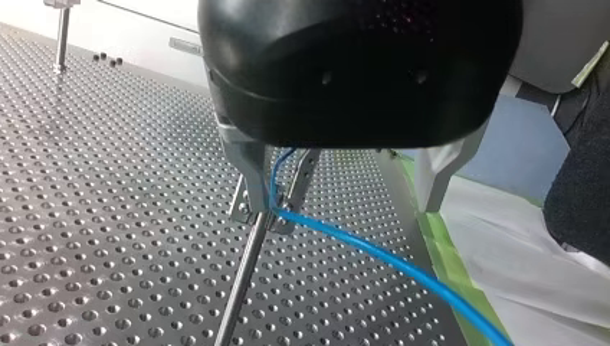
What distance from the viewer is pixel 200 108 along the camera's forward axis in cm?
70.1

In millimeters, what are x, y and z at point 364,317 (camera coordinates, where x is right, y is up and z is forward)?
(43, -104, 347)

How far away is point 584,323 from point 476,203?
0.294m

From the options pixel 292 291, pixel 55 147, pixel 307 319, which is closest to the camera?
pixel 307 319

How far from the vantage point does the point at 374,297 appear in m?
0.377

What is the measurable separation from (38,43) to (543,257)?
86.7cm

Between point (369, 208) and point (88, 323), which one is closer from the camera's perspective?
point (88, 323)

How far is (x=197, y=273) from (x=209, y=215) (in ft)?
0.279

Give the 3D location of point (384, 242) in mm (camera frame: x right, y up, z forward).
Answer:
(82, -61, 476)

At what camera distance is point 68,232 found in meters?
0.326

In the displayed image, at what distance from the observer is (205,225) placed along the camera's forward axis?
39.2cm

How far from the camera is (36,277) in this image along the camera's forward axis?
0.279m

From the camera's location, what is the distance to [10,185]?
13.97 inches

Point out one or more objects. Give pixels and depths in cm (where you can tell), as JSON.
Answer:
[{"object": "forked clip", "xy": [291, 193]}, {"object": "blue cable", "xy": [374, 253]}, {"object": "thin post", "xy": [240, 281], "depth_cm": 22.3}]

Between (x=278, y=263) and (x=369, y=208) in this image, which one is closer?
(x=278, y=263)

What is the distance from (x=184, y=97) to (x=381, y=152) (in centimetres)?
36.5

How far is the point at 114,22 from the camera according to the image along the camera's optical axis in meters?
1.201

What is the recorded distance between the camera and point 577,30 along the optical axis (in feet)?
3.830
